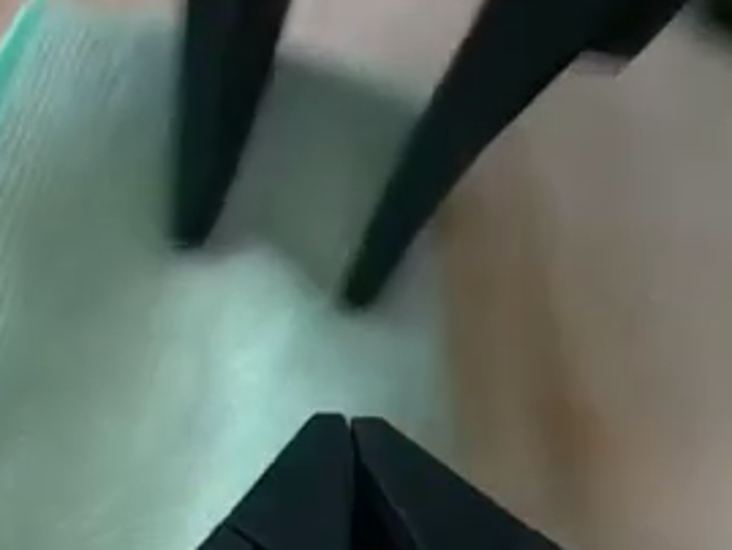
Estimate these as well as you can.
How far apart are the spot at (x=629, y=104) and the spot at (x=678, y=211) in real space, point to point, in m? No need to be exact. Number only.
0.04

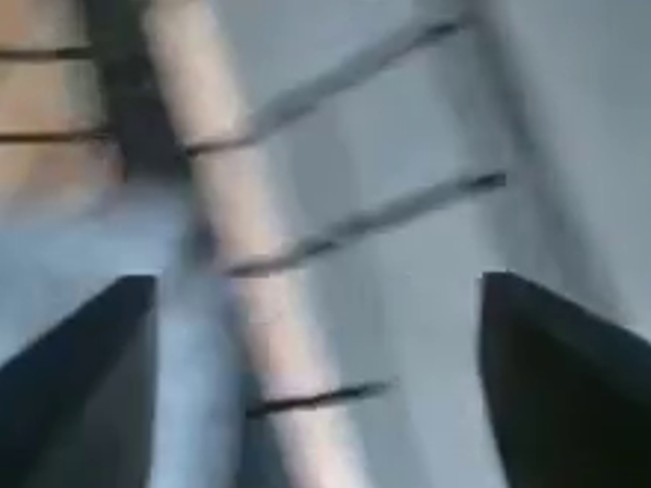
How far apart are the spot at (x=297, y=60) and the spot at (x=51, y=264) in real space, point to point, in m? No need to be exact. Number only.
1.27

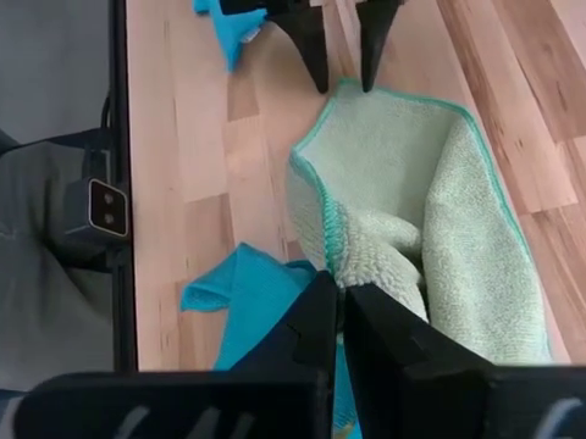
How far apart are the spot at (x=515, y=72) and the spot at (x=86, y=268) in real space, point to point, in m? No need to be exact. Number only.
0.59

